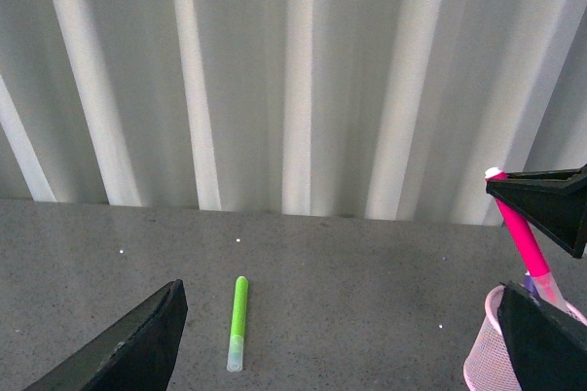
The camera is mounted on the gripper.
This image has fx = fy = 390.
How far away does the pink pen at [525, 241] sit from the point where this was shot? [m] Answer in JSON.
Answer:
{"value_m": 0.290}
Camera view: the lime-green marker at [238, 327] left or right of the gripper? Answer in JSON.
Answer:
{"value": "left"}
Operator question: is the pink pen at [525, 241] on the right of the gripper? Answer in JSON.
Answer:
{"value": true}
